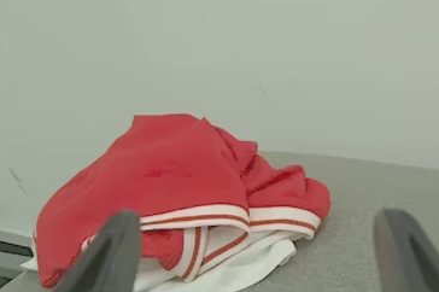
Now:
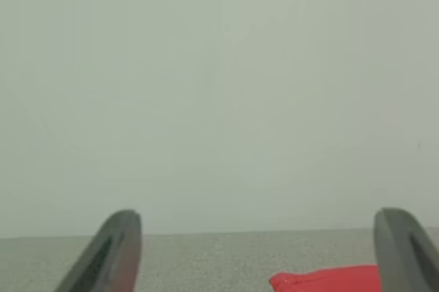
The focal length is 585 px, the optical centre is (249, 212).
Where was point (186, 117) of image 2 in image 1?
out of view
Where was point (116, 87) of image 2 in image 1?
out of view
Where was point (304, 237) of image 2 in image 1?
out of view
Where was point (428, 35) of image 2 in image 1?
out of view
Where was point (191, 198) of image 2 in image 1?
out of view
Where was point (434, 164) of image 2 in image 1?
out of view
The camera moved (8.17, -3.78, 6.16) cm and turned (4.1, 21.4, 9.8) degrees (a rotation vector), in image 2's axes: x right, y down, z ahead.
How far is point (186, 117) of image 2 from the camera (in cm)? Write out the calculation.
In image 1: out of view, so can't triangulate
Estimated depth ≈ 65.6 cm
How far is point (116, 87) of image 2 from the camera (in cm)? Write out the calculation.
In image 1: out of view, so can't triangulate
Estimated depth ≈ 64.3 cm
